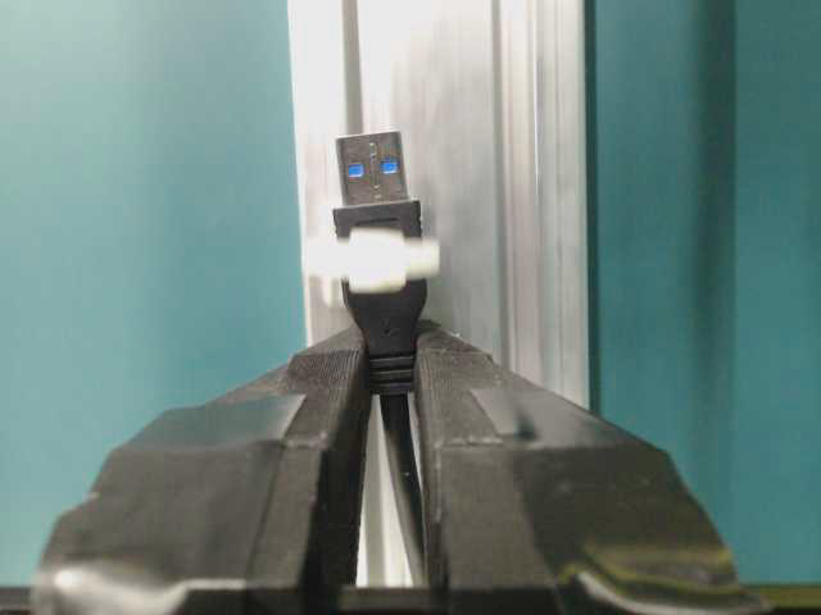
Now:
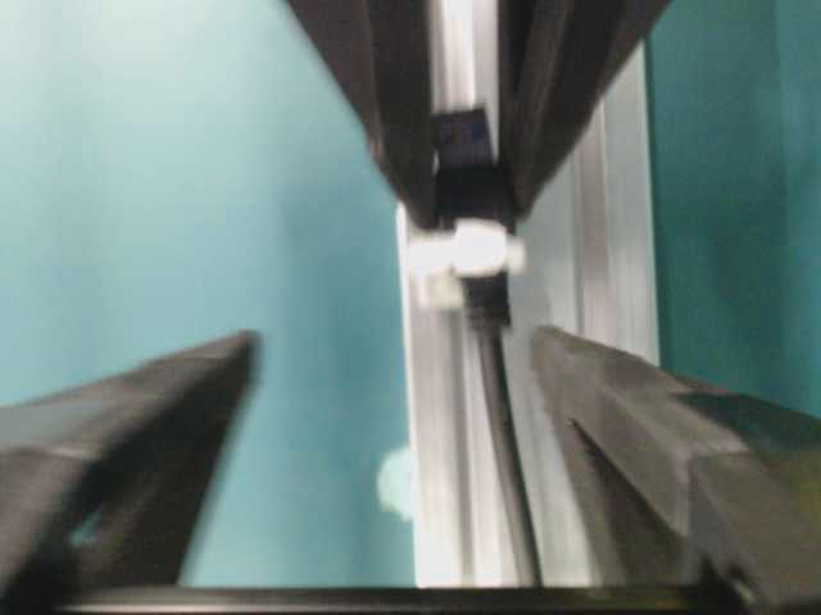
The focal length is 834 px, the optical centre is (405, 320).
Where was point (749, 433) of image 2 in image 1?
on the gripper
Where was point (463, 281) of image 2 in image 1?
moved
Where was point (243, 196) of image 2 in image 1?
[131, 188]
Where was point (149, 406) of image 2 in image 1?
on the gripper
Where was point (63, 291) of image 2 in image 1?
out of view
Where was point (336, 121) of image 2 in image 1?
[241, 100]
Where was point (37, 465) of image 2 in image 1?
on the gripper
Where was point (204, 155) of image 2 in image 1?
[84, 138]
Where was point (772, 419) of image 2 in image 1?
on the gripper
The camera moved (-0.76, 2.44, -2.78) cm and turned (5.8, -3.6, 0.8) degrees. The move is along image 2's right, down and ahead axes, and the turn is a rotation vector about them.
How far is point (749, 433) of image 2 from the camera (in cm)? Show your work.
Match in image 1: it moves with the camera, so can't triangulate
Estimated depth ≈ 9.0 cm
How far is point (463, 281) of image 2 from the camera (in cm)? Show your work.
Match in image 1: it moved, so can't triangulate
Estimated depth ≈ 16.4 cm
